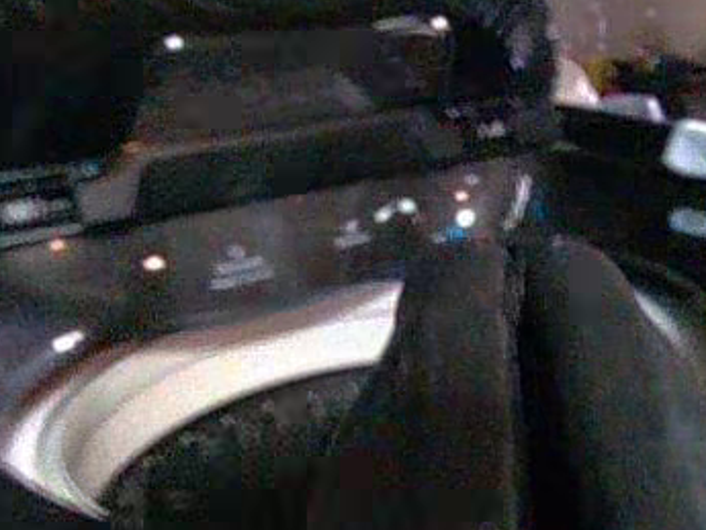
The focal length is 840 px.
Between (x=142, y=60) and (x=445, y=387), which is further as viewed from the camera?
(x=142, y=60)

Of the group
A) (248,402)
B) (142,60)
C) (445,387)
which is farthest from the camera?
(248,402)

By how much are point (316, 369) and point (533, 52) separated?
308mm

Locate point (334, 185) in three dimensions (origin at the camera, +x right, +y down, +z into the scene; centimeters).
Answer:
(-1.1, -5.6, 58.0)

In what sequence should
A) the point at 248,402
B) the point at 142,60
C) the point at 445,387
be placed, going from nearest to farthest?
1. the point at 445,387
2. the point at 142,60
3. the point at 248,402

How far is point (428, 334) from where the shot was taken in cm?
7.2

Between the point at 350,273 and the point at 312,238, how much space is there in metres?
0.042

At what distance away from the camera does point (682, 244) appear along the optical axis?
1.699 feet

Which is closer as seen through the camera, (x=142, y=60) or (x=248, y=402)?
(x=142, y=60)

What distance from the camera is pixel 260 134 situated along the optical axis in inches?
21.48

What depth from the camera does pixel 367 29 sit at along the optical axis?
1.763 feet

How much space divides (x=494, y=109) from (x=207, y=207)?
0.219m

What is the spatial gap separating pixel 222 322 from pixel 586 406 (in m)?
0.535

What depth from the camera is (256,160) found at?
0.551 meters

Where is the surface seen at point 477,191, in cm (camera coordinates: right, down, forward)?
(9.6, -5.5, 61.7)

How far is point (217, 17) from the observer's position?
49.7 centimetres

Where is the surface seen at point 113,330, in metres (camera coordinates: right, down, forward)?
(-0.150, 0.041, 0.548)

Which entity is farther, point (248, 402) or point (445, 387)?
point (248, 402)

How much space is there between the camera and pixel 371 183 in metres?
0.592

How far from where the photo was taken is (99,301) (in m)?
0.538

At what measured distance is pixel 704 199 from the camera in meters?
0.504

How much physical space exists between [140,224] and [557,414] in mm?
494
